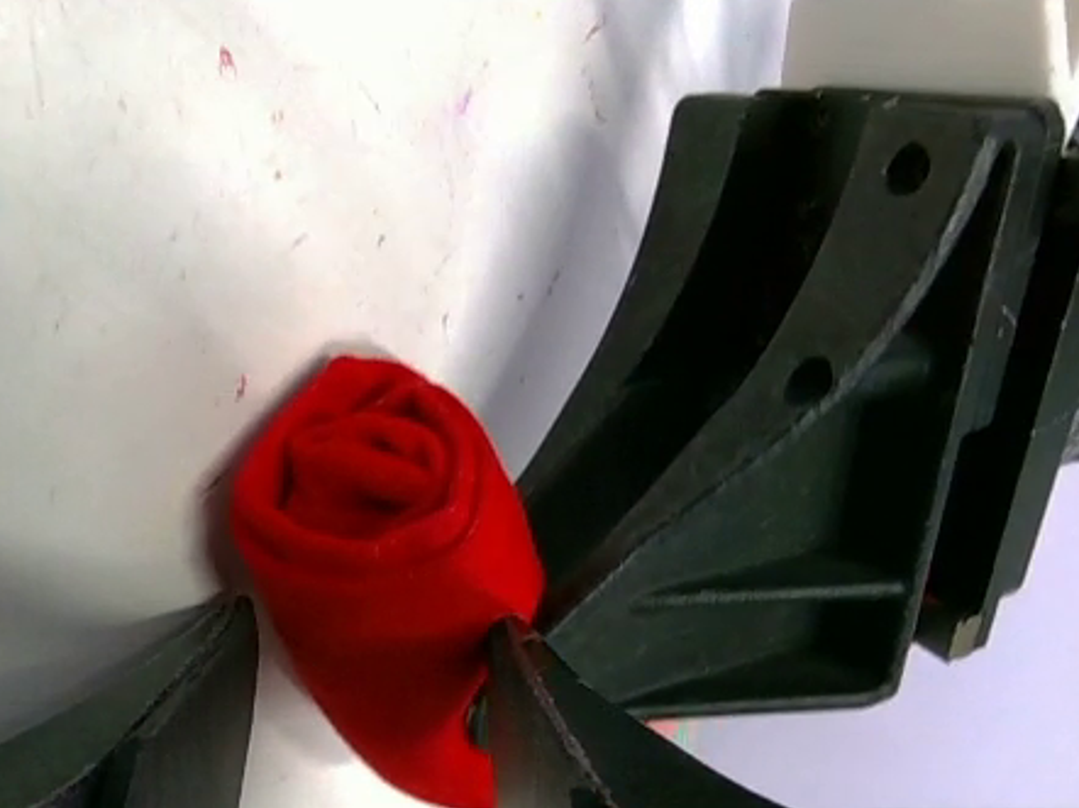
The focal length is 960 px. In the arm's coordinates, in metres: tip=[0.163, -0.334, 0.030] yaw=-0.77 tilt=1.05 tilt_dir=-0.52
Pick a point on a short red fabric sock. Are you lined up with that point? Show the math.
Short red fabric sock: at (379, 528)
Spot straight below the gripper: (368, 629)
Error right in the picture ≈ 0.001 m
Error up in the picture ≈ 0.020 m
Picture right, in the arm's axes = (cos(yaw), sin(yaw)) = (cos(-0.77), sin(-0.77)) = (0.718, -0.696)
Picture up, in the arm's axes = (-sin(yaw), cos(yaw)) = (0.696, 0.718)
Move = error right * picture right + error up * picture up = 0.001 * (0.718, -0.696) + 0.020 * (0.696, 0.718) = (0.015, 0.014) m
Goal = tip + move = (0.163, -0.334) + (0.015, 0.014) = (0.178, -0.320) m
Distance to move = sqrt(0.015^2 + 0.014^2) = 0.021 m
Lined up (within 0.02 m)? 0.021 >= 0.02, so no
